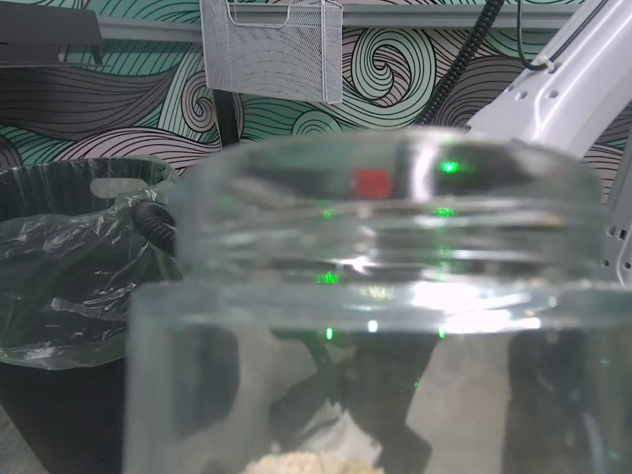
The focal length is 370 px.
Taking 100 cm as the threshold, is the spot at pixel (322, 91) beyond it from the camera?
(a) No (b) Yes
(a)
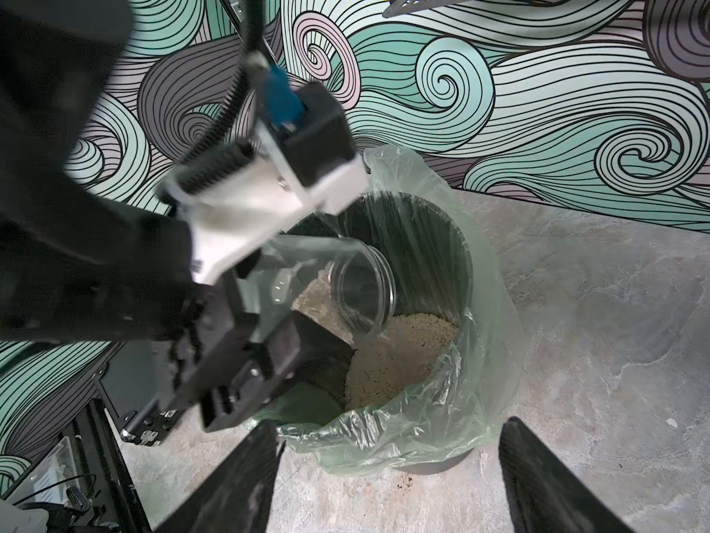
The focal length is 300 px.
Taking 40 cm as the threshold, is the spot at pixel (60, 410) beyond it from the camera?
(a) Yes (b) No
(a)
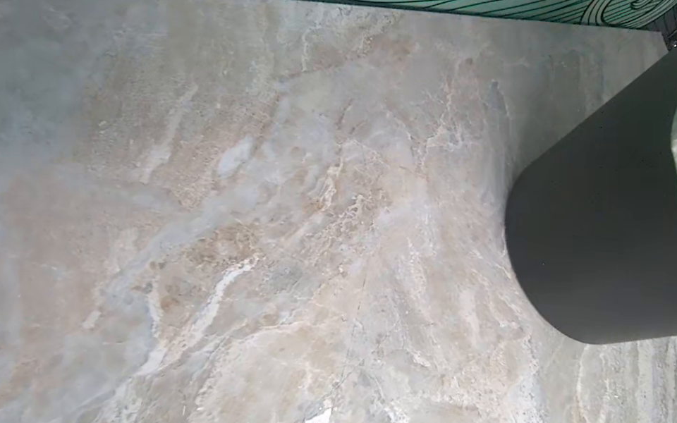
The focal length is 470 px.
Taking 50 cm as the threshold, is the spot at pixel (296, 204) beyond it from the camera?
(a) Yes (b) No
(b)
